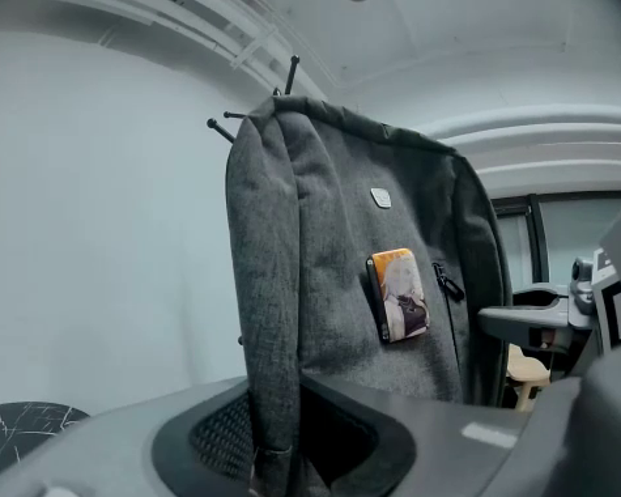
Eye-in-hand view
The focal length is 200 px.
### depth from camera for point [258, 255]
9.4cm.

### How far is point [266, 195] to point [247, 215]?
1.6cm.

### Is distance camera to point [157, 164] smaller than 42cm?
No.

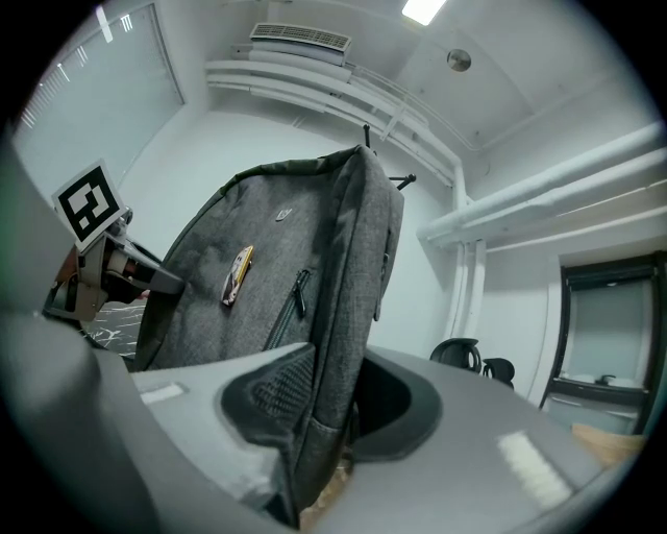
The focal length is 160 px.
### depth from camera for point [283, 129]
124.8cm.

### How far is point [424, 262] to point [283, 129]?
198.3cm.

### Is distance camera to point [345, 342] smaller than 20cm?
Yes.

